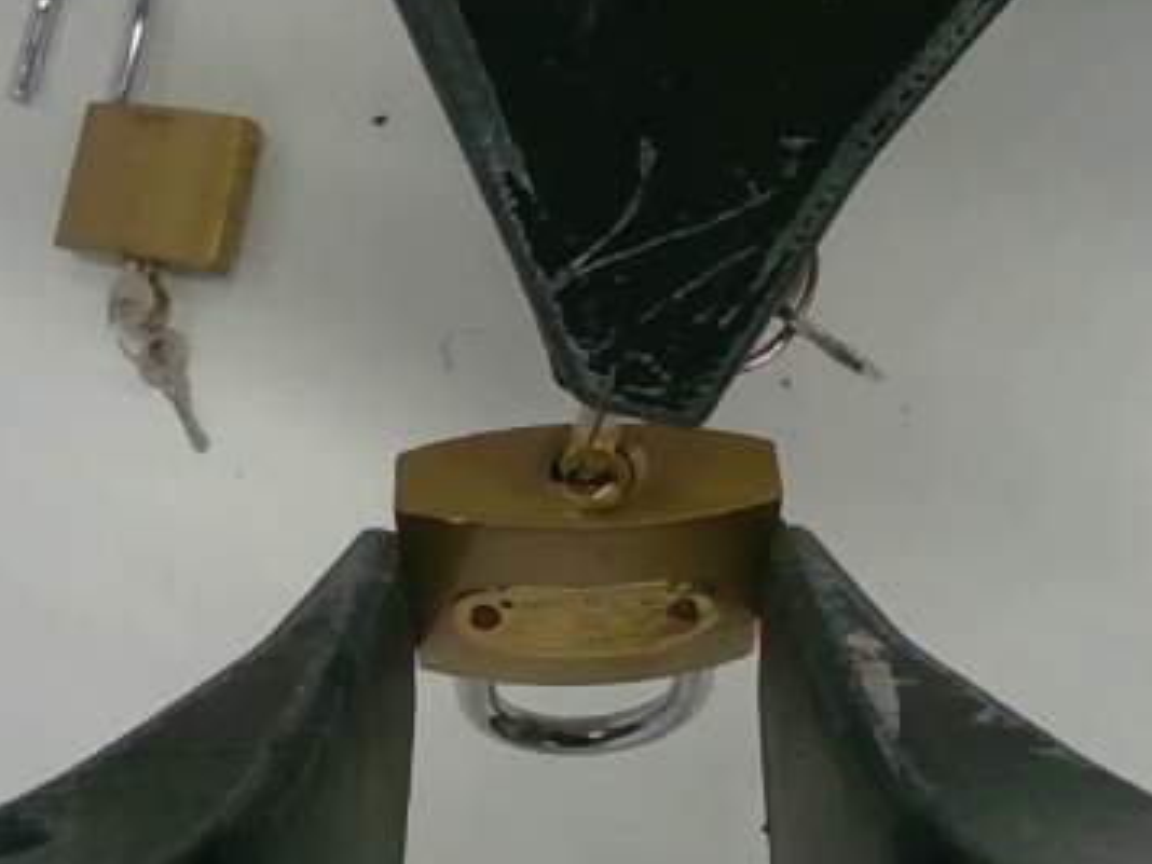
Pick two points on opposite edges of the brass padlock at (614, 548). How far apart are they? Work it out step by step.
True size ≈ 3.5 cm
Edges: (402, 548), (768, 548)
Size in the image = 768 - 402 = 366 px
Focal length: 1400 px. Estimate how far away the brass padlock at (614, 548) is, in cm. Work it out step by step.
Depth = focal length * true size / size in the image = 1400 * 3.5 / 366 = 13.4 cm
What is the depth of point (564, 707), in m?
0.173
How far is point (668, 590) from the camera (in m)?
0.135
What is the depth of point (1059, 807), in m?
0.078
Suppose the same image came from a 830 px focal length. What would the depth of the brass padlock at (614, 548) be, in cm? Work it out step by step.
Depth = focal length * true size / size in the image = 830 * 3.5 / 366 = 7.9 cm
